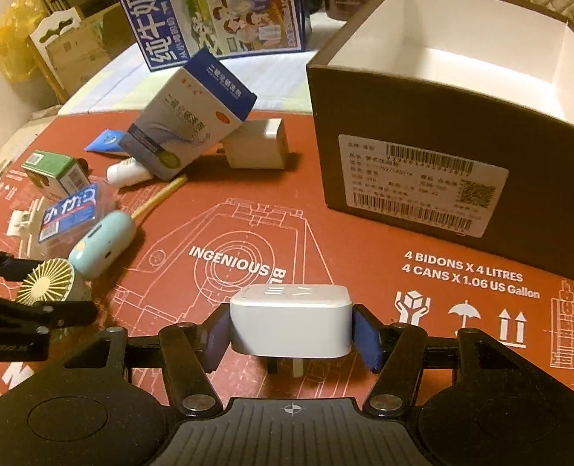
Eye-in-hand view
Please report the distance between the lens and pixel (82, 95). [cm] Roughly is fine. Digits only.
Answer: 50
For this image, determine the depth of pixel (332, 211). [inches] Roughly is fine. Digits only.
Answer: 10
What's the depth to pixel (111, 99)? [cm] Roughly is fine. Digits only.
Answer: 45
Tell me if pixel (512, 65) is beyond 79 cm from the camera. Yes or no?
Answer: No
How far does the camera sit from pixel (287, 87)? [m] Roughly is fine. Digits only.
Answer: 0.36
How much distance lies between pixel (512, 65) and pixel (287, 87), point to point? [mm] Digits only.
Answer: 328
